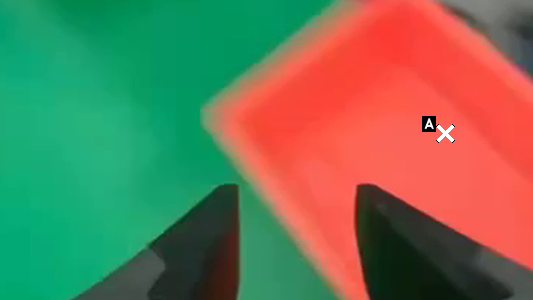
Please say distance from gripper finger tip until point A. 18.0 cm
